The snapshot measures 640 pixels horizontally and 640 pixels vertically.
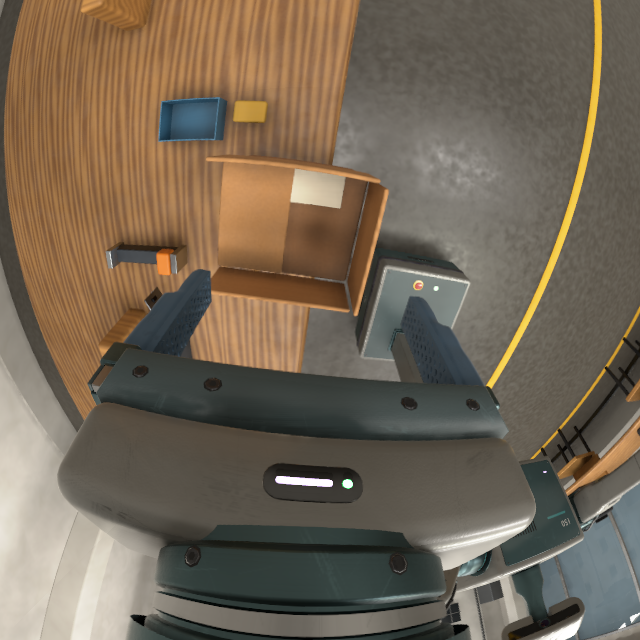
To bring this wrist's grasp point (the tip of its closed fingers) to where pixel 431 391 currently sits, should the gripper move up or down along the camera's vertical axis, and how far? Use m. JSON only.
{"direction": "down", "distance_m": 0.033}

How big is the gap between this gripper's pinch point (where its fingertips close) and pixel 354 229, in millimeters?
320

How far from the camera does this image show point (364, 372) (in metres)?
1.88

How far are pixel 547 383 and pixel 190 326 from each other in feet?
9.38

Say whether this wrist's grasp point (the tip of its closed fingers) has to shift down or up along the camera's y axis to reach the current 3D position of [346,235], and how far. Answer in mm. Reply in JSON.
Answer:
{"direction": "up", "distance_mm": 121}

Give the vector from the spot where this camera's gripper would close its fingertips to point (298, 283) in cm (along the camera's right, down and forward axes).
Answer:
(-2.8, -4.5, 30.5)

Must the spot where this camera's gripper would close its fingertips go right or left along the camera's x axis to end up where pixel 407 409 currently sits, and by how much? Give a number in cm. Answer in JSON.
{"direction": "right", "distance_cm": 2.8}

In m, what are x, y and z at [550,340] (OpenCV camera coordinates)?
(1.745, 0.155, 1.776)

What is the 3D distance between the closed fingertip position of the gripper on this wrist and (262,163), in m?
0.24

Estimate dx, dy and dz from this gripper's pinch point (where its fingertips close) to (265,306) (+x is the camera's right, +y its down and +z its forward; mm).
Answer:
(-134, -22, 590)

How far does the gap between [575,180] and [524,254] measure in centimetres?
59.5

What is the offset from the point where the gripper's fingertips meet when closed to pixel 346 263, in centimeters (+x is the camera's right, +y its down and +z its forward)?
(4.9, -8.0, 31.8)

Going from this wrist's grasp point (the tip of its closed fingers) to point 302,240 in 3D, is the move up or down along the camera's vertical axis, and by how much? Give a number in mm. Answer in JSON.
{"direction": "up", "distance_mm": 113}

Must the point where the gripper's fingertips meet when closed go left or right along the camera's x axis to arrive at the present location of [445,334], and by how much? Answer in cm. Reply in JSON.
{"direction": "right", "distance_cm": 6.4}

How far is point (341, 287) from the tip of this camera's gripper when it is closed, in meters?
0.32

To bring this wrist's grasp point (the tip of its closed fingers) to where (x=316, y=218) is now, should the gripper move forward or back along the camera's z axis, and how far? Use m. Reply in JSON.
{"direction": "forward", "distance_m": 0.276}

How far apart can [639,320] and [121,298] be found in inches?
150.97

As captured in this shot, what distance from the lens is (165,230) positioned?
634 mm

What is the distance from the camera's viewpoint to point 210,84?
18.00 inches

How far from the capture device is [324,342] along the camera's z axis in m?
1.74
